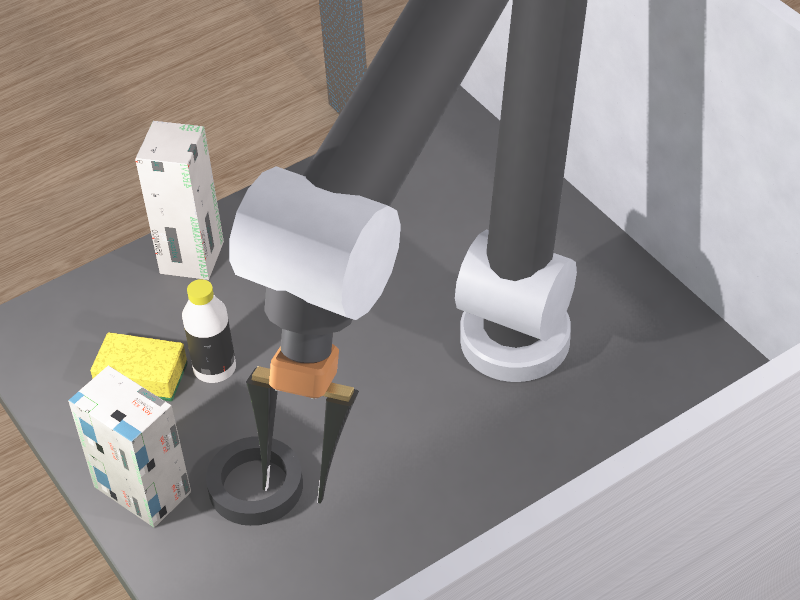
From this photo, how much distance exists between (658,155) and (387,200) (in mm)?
674

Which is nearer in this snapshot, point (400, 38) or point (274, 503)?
point (400, 38)

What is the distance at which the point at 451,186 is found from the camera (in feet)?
7.39

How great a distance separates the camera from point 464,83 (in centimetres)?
238.2

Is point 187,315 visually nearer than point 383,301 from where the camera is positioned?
Yes

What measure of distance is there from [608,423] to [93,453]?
1.981 ft

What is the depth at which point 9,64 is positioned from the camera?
3.83 metres

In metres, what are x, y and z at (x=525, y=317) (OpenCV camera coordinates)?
(0.147, 0.021, 1.932)

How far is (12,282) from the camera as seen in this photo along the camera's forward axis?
3.36m

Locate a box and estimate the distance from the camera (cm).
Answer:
(180,199), 204.8 cm

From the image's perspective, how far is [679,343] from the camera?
2045 mm

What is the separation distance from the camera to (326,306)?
1.41 meters

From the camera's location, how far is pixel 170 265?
84.45 inches

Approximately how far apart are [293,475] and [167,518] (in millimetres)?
153

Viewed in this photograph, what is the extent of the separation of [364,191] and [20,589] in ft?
5.49

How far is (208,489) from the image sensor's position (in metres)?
1.89

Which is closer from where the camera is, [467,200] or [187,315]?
[187,315]

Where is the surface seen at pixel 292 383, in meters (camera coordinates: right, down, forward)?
(-0.096, 0.075, 1.475)
